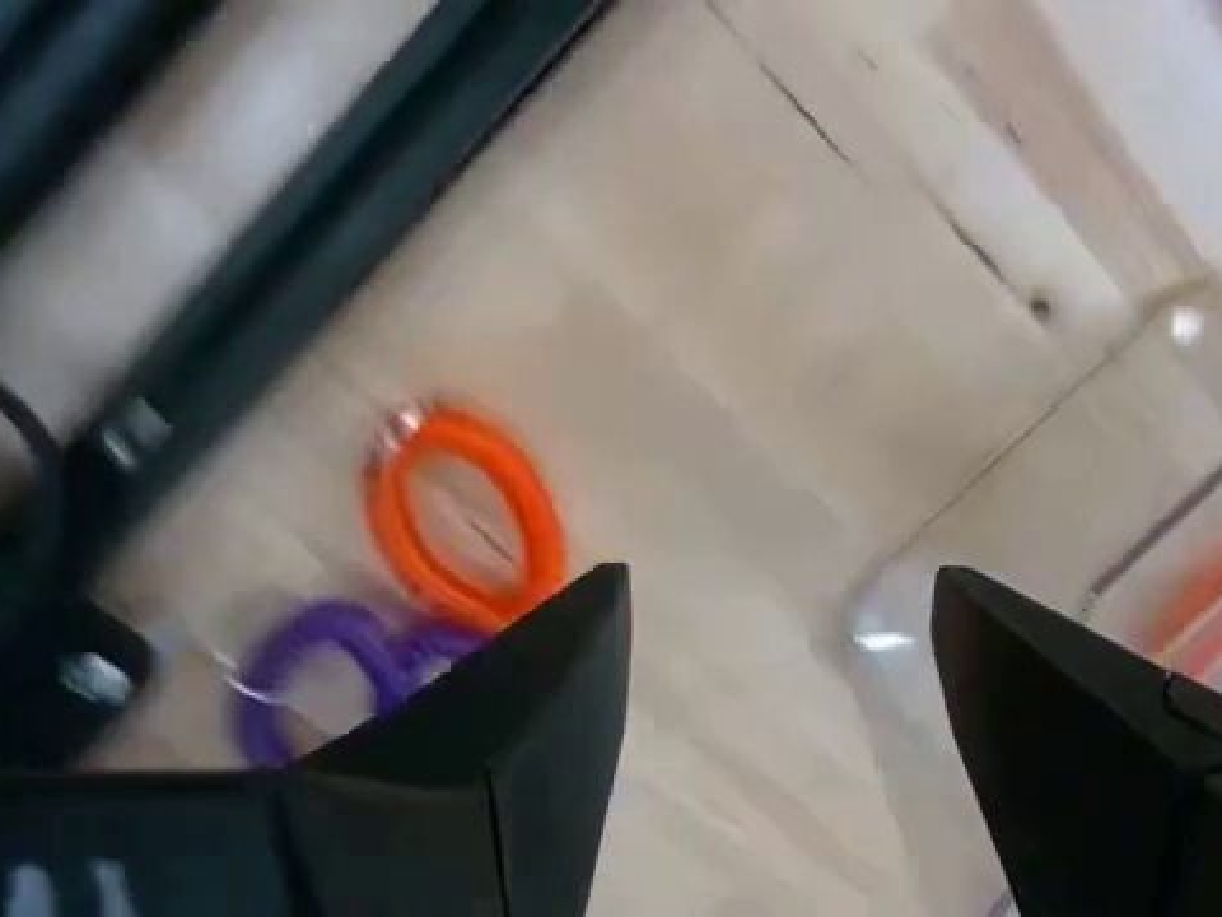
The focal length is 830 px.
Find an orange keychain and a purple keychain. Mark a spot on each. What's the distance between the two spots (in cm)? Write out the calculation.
Orange keychain: at (441, 431), depth ~ 18.6 cm
Purple keychain: at (334, 625), depth ~ 19.0 cm
Difference in the image plane ~ 5.2 cm
Depth difference = 19.0 - 18.6 = 0.4 cm
Total distance = sqrt(difference in the image plane**2 + depth difference**2) = sqrt(5.2**2 + 0.4**2) = 5.2 cm
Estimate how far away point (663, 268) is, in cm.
18.9
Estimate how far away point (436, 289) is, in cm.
18.4
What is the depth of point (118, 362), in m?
0.18
